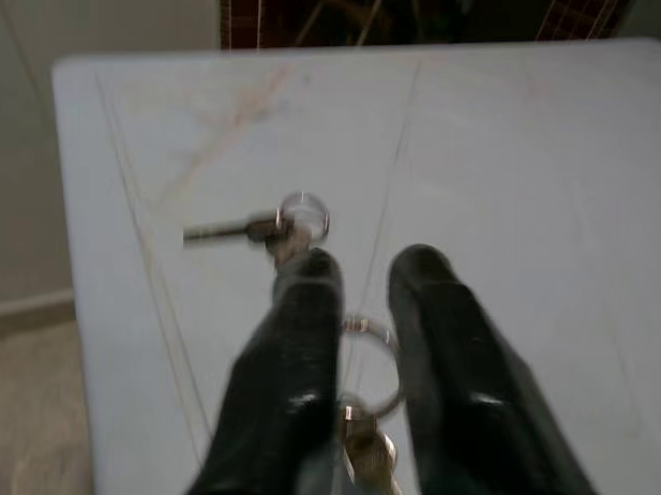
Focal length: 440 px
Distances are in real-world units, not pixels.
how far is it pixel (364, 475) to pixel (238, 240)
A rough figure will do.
roughly 0.11m
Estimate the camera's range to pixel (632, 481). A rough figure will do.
roughly 0.14m
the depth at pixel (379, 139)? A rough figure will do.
roughly 0.28m
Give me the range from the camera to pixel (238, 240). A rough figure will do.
roughly 0.19m
